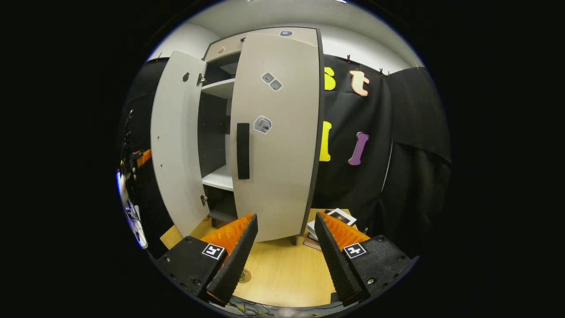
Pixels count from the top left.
viewer distance to the point at (364,229):
102.1 centimeters.
the point at (349,206) rearward offset from the point at (219,101):
51.6 centimeters.
the point at (260,106) z-depth:
30.7 centimeters.
the point at (306,142) depth:
38.0 centimeters.
nearer the camera, the point at (221,253) or the point at (316,77):
The point at (221,253).
